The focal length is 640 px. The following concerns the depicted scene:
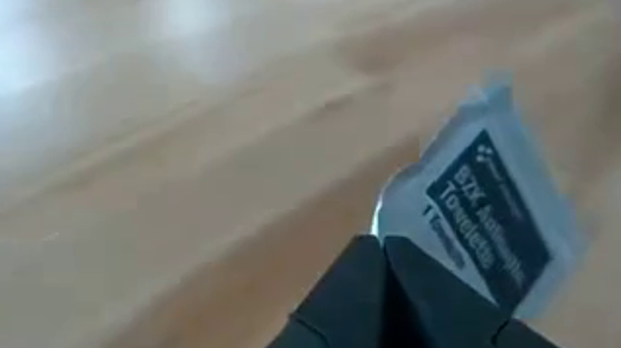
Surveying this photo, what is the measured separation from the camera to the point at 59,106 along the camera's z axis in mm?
305

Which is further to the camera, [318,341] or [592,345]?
[592,345]

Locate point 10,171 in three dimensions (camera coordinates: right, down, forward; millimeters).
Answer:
(-127, -1, 272)

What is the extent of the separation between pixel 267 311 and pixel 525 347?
0.613ft

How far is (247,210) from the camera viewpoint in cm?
28.1

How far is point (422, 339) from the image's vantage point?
0.076 metres

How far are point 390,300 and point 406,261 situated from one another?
0.011 metres

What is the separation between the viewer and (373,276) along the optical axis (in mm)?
88

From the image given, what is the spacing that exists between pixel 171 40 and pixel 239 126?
3.12 inches

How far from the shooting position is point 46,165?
0.911ft

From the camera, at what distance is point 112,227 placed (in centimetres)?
26.1

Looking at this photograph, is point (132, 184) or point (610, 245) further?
point (610, 245)

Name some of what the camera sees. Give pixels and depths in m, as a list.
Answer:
- packet [486,210]: 0.148 m

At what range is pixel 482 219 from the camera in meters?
0.147

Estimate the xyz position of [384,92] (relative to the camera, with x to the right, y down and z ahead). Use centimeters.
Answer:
(4.3, -4.7, 36.3)

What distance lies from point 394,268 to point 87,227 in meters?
0.196

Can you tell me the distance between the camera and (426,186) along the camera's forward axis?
5.30 inches

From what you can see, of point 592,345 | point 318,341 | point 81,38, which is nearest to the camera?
point 318,341
